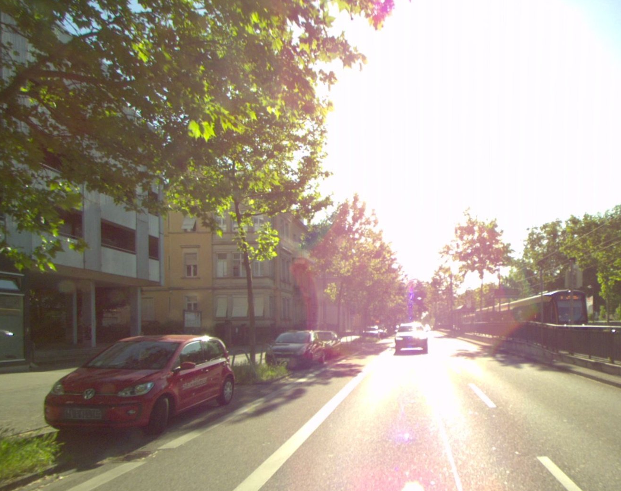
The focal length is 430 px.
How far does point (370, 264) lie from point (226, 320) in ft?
61.2

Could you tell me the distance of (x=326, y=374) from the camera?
1499 cm

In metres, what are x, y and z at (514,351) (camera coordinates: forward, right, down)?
(18.88, 9.83, 4.91)

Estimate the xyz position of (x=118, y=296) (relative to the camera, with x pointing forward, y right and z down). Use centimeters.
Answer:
(3374, -1276, 384)

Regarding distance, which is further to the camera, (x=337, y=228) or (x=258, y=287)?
(x=258, y=287)

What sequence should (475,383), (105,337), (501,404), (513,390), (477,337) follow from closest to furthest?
(501,404) → (513,390) → (475,383) → (477,337) → (105,337)

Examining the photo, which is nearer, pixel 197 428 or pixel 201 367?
pixel 197 428

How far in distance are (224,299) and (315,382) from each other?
101 feet

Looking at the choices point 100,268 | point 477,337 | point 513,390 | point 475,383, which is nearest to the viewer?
point 513,390

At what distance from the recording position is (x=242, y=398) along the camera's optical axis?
10840mm

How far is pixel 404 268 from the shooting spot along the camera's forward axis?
4423 centimetres

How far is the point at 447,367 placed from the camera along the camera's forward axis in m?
15.0

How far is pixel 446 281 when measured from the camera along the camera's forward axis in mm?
64809

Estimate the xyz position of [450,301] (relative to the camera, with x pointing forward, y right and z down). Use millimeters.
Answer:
(67105, 22702, 8651)

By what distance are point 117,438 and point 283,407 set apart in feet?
11.5

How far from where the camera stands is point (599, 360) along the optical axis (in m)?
9.88

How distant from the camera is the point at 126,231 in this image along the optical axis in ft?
97.4

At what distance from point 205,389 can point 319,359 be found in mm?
10126

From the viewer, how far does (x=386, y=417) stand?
749 centimetres

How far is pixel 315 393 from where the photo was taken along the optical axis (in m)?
11.0

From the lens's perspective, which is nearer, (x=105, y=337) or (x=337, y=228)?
(x=337, y=228)

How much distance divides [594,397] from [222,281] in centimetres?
3810

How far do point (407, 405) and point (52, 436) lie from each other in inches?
228
